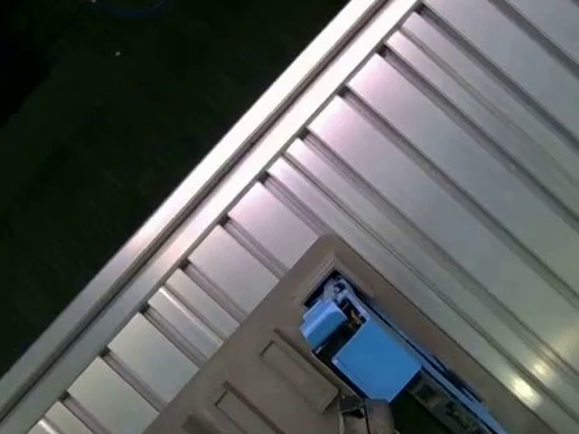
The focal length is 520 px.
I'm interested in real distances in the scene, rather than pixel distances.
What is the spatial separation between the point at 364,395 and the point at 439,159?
0.200m

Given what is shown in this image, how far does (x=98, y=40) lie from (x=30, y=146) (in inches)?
11.10

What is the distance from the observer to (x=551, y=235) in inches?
13.16

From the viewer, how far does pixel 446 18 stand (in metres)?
0.342

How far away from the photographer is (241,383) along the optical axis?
34.0 centimetres

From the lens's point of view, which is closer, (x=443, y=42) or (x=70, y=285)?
(x=443, y=42)

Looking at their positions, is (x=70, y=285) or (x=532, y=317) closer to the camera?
(x=532, y=317)

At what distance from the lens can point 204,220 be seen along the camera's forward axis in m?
0.353

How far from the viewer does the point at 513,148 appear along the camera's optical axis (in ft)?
1.108

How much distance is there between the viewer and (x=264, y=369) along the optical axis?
338 millimetres

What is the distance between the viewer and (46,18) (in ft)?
3.931

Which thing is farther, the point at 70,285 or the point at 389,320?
the point at 70,285

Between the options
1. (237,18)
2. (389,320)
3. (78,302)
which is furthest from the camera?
(237,18)

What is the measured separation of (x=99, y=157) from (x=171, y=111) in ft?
0.627

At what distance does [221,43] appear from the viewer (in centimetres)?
116.4

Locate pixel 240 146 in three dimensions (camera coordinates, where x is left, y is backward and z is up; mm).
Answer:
(33, -351, 48)

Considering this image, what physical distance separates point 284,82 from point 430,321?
0.617 feet

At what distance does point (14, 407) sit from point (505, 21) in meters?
0.425

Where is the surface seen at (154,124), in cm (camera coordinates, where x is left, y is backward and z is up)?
(30.0, -117.3, 20.9)

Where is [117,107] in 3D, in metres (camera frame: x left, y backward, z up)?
(0.383, -1.182, 0.248)

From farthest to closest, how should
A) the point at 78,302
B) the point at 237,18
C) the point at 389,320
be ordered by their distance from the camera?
the point at 237,18 → the point at 78,302 → the point at 389,320

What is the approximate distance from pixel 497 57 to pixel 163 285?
10.86 inches

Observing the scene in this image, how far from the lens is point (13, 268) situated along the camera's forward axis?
1.194m
